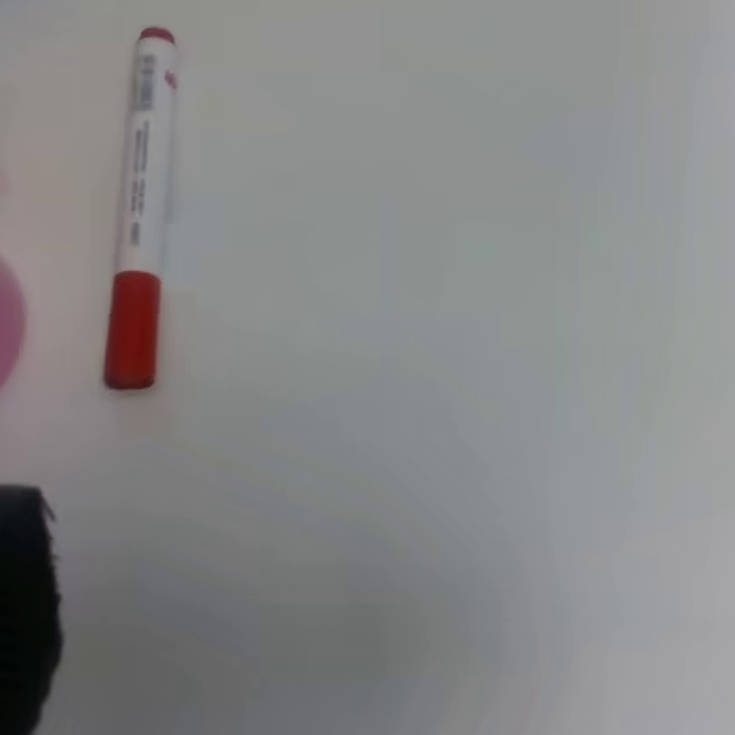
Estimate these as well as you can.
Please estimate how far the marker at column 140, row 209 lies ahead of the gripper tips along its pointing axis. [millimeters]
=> About 274 millimeters.
